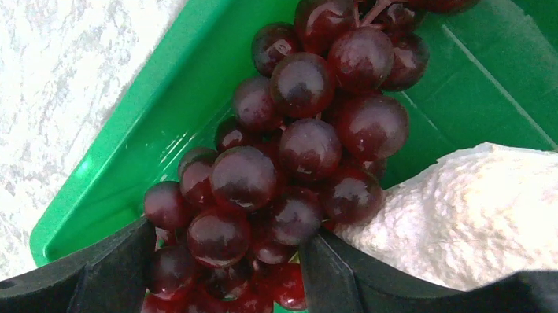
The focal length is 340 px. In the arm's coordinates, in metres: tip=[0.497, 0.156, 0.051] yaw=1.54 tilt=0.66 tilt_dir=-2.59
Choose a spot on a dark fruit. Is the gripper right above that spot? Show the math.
Dark fruit: at (302, 82)
Going straight down, the gripper lands at: (227, 224)
Offset right in the picture ≈ 0.033 m
Offset up in the picture ≈ 0.061 m
Picture right, in the arm's axes = (cos(yaw), sin(yaw)) = (cos(1.54), sin(1.54)) = (0.031, 1.000)
Picture up, in the arm's axes = (-sin(yaw), cos(yaw)) = (-1.000, 0.031)
Move = offset right · picture right + offset up · picture up = 0.033 · (0.031, 1.000) + 0.061 · (-1.000, 0.031) = (-0.060, 0.035) m
Target = tip + move = (0.497, 0.156) + (-0.060, 0.035) = (0.437, 0.191) m
Distance to move = √((-0.060)² + 0.035²) = 0.069 m
Lined up (within 0.02 m)? 0.069 ≥ 0.02, so no
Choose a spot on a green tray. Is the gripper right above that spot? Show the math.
Green tray: at (488, 96)
Going straight down, the gripper lands at: (227, 224)
Offset right in the picture ≈ 0.093 m
Offset up in the picture ≈ 0.054 m
Picture right, in the arm's axes = (cos(yaw), sin(yaw)) = (cos(1.54), sin(1.54)) = (0.031, 1.000)
Picture up, in the arm's axes = (-sin(yaw), cos(yaw)) = (-1.000, 0.031)
Move = offset right · picture right + offset up · picture up = 0.093 · (0.031, 1.000) + 0.054 · (-1.000, 0.031) = (-0.051, 0.095) m
Target = tip + move = (0.497, 0.156) + (-0.051, 0.095) = (0.446, 0.251) m
Distance to move = √((-0.051)² + 0.095²) = 0.108 m
Lined up (within 0.02 m)? 0.108 ≥ 0.02, so no
